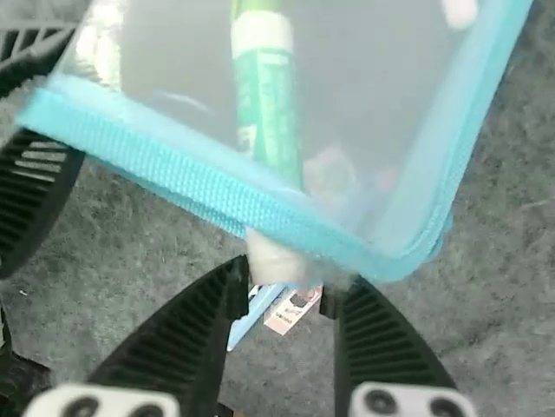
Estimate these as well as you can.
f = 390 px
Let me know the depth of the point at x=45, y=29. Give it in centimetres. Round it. 13 centimetres
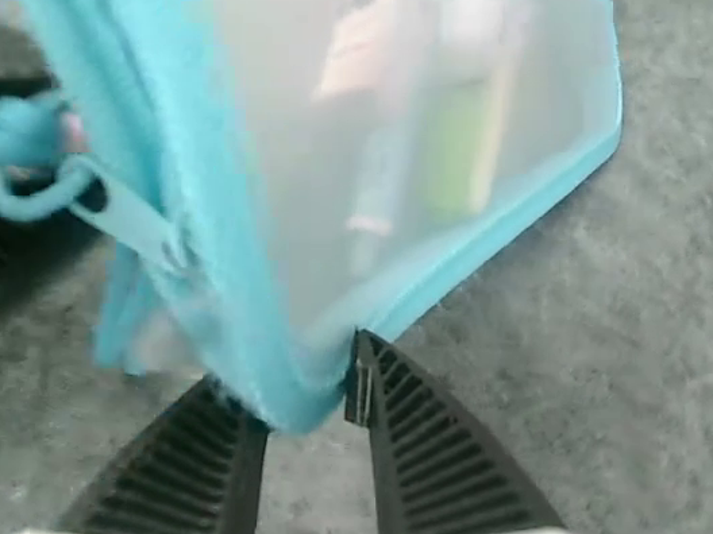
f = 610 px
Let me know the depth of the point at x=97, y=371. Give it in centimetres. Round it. 19 centimetres
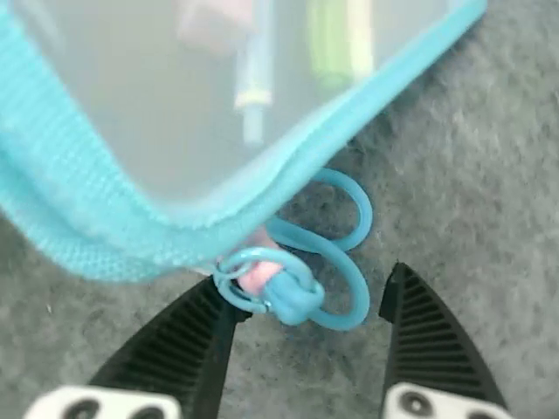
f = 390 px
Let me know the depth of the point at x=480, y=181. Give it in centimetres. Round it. 19 centimetres
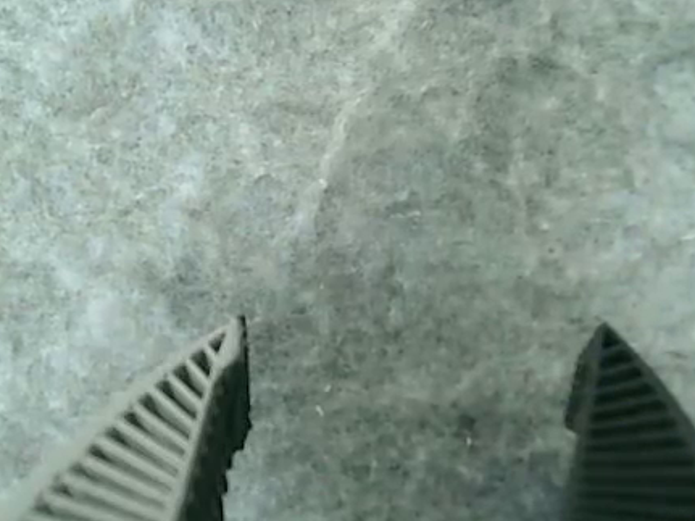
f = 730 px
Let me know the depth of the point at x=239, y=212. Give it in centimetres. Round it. 18 centimetres
